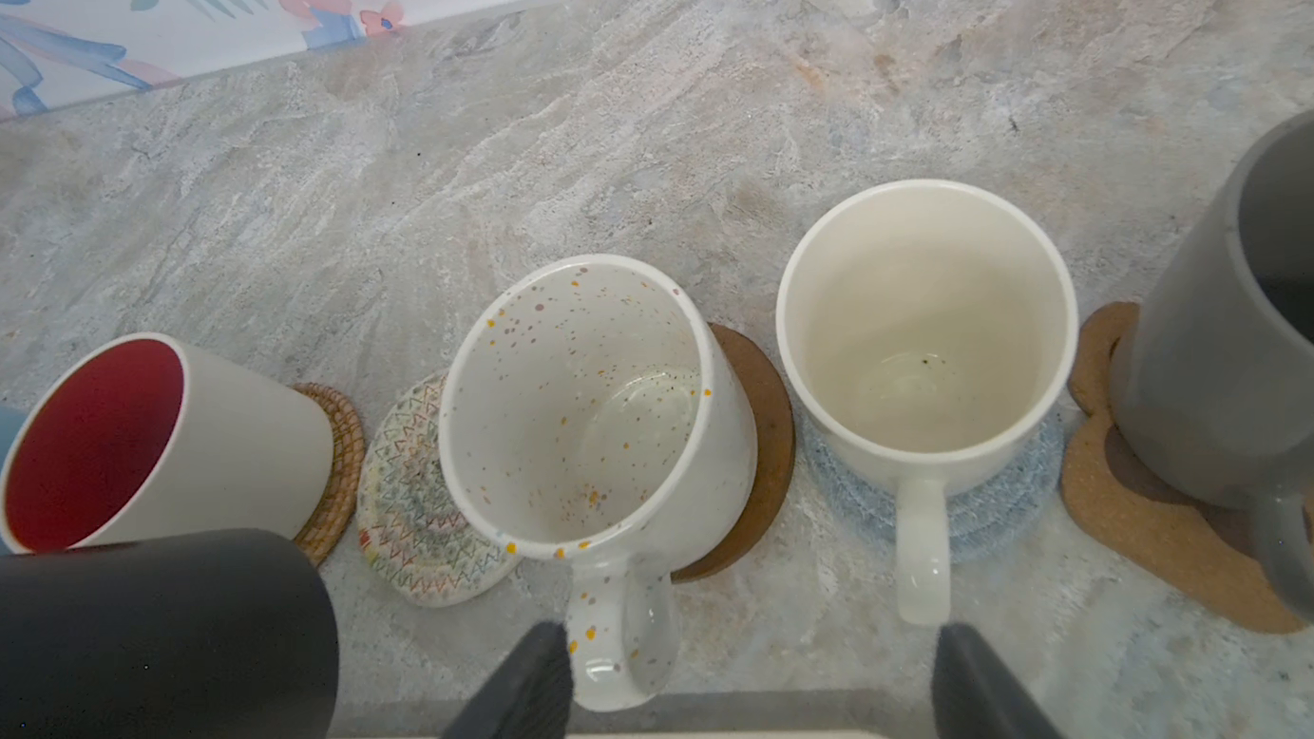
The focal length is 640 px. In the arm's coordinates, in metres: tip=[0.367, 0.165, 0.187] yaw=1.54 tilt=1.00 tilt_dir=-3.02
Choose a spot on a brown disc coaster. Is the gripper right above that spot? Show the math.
Brown disc coaster: at (775, 478)
Spot straight below the gripper: (843, 671)
Gap right in the picture ~ -0.023 m
Gap up in the picture ~ 0.065 m
Picture right, in the arm's axes = (cos(yaw), sin(yaw)) = (cos(1.54), sin(1.54)) = (0.031, 1.000)
Picture up, in the arm's axes = (-sin(yaw), cos(yaw)) = (-1.000, 0.031)
Move = gap right * picture right + gap up * picture up = -0.023 * (0.031, 1.000) + 0.065 * (-1.000, 0.031) = (-0.066, -0.021) m
Target = tip + move = (0.367, 0.165) + (-0.066, -0.021) = (0.301, 0.144) m
Distance to move = sqrt((-0.066)**2 + (-0.021)**2) = 0.069 m
Lined up (within 0.02 m)? 0.069 >= 0.02, so no
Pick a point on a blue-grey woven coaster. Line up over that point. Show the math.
Blue-grey woven coaster: at (998, 510)
Spot straight below the gripper: (843, 671)
Gap right in the picture ~ 0.063 m
Gap up in the picture ~ 0.050 m
Picture right, in the arm's axes = (cos(yaw), sin(yaw)) = (cos(1.54), sin(1.54)) = (0.031, 1.000)
Picture up, in the arm's axes = (-sin(yaw), cos(yaw)) = (-1.000, 0.031)
Move = gap right * picture right + gap up * picture up = 0.063 * (0.031, 1.000) + 0.050 * (-1.000, 0.031) = (-0.048, 0.065) m
Target = tip + move = (0.367, 0.165) + (-0.048, 0.065) = (0.319, 0.230) m
Distance to move = sqrt((-0.048)**2 + 0.065**2) = 0.081 m
Already lined up (within 0.02 m)? 0.081 >= 0.02, so no
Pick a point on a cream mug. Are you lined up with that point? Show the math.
Cream mug: at (599, 446)
Spot straight below the gripper: (843, 671)
Gap right in the picture ~ -0.099 m
Gap up in the picture ~ 0.080 m
Picture right, in the arm's axes = (cos(yaw), sin(yaw)) = (cos(1.54), sin(1.54)) = (0.031, 1.000)
Picture up, in the arm's axes = (-sin(yaw), cos(yaw)) = (-1.000, 0.031)
Move = gap right * picture right + gap up * picture up = -0.099 * (0.031, 1.000) + 0.080 * (-1.000, 0.031) = (-0.083, -0.097) m
Target = tip + move = (0.367, 0.165) + (-0.083, -0.097) = (0.284, 0.068) m
Distance to move = sqrt((-0.083)**2 + (-0.097)**2) = 0.128 m
Lined up (within 0.02 m)? 0.128 >= 0.02, so no
